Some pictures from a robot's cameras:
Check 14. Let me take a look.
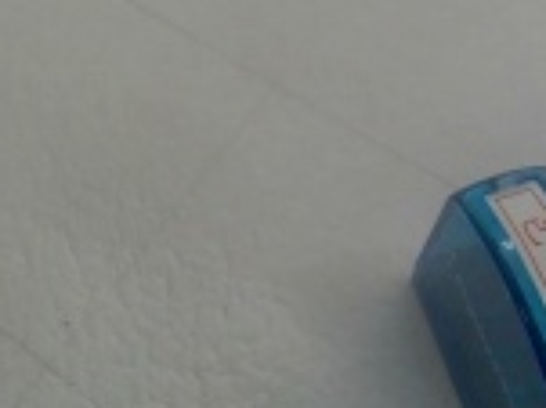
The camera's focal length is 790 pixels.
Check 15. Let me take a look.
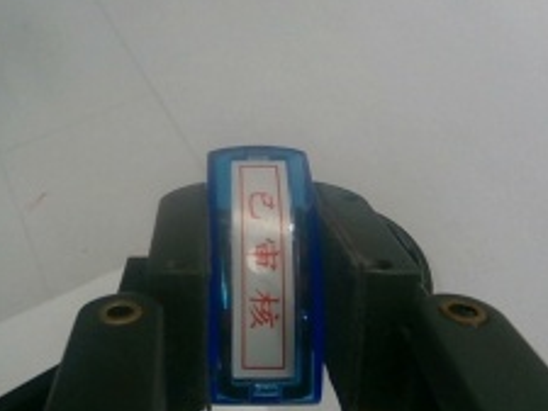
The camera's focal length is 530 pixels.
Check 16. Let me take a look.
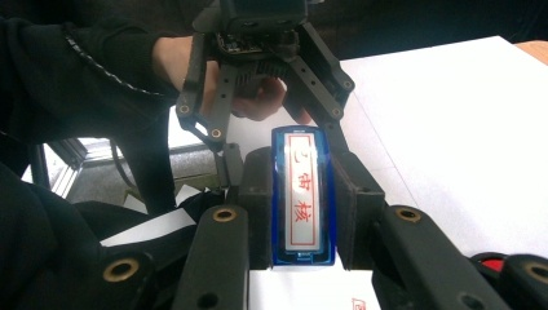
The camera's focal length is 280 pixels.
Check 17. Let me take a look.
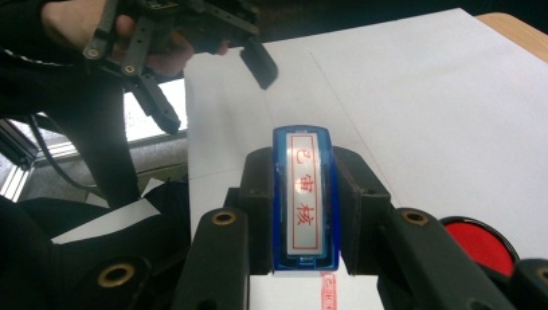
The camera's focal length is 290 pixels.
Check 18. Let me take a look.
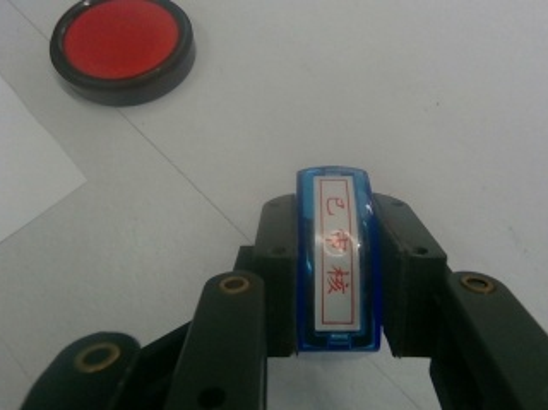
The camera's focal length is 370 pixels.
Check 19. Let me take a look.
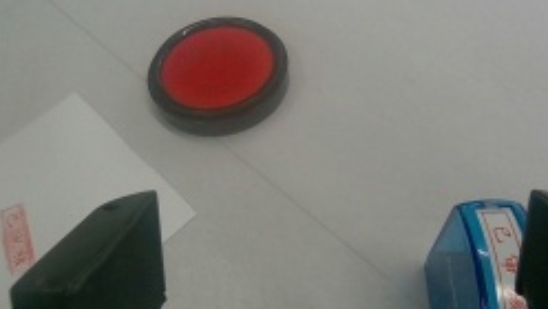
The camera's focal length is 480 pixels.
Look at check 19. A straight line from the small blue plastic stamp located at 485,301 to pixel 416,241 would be 6.9 cm long.
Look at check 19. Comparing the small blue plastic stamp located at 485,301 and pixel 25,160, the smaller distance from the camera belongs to the small blue plastic stamp located at 485,301.
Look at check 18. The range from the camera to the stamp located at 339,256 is 8.1 cm.
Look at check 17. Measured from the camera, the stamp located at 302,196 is 8.2 cm away.
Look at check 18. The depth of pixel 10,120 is 18.5 cm.
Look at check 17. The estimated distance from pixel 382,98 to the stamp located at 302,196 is 33.5 cm.
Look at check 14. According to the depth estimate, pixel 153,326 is 18.9 cm from the camera.
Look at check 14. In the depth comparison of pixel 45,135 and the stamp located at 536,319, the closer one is the stamp located at 536,319.
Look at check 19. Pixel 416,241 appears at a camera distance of 18.7 cm.
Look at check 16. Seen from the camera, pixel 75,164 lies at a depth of 142.5 cm.
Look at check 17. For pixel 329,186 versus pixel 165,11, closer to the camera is pixel 329,186.
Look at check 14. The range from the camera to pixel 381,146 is 20.4 cm.
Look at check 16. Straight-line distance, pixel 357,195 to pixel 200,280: 4.0 cm.
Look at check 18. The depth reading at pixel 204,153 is 17.7 cm.
